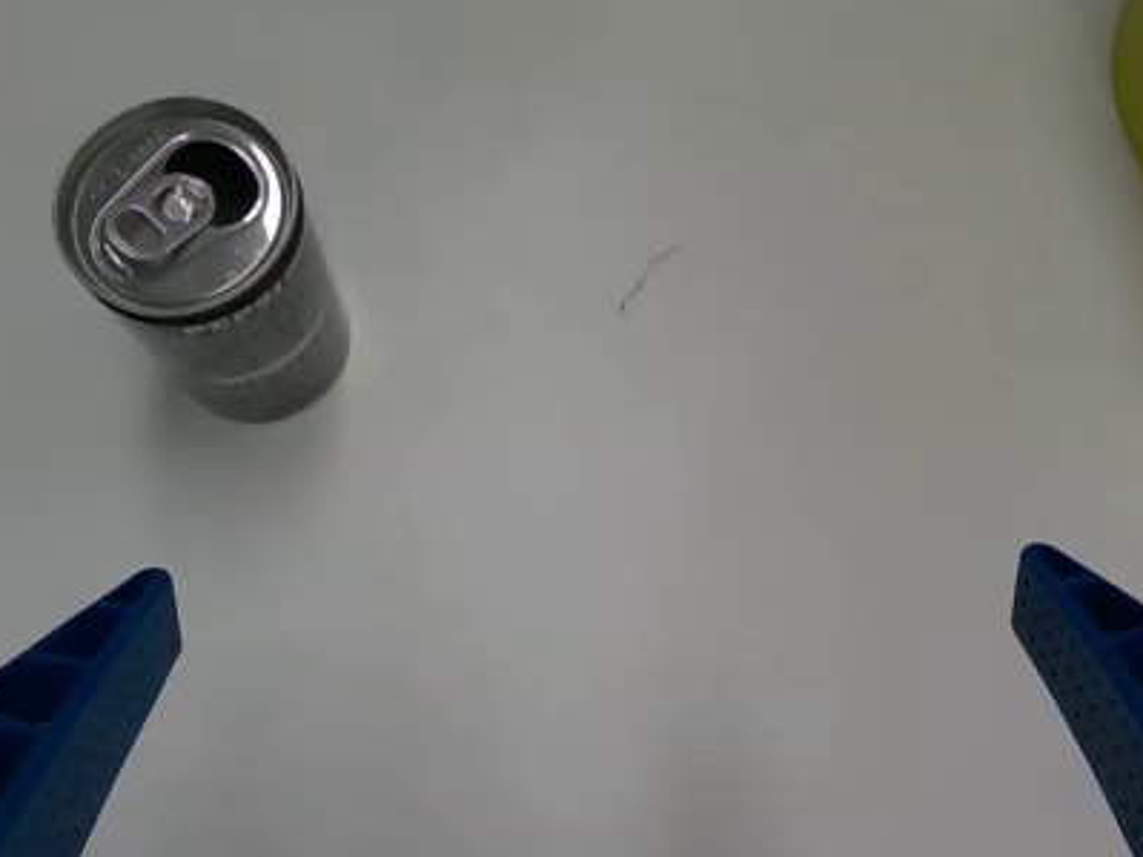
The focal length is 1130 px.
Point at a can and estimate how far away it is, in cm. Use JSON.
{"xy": [201, 236], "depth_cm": 23.9}
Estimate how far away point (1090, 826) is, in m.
0.311
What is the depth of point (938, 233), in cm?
37.0
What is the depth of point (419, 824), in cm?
28.9
